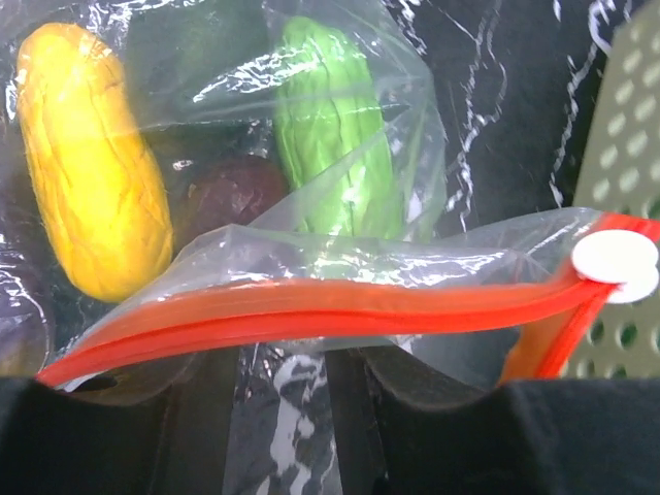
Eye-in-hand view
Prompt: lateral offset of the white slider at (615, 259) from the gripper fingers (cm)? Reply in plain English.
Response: Looks like 7.9 cm to the right.

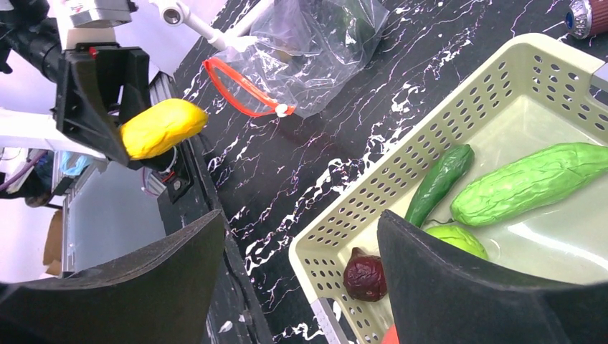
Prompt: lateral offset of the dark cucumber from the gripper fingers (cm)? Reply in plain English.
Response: Looks like 13.7 cm to the right.

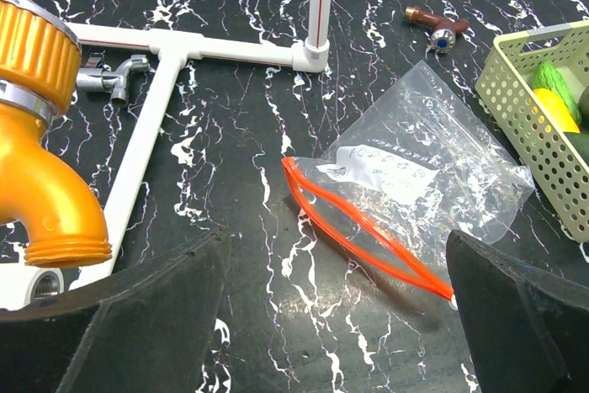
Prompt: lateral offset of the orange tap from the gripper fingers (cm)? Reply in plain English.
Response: Looks like 8.7 cm to the left.

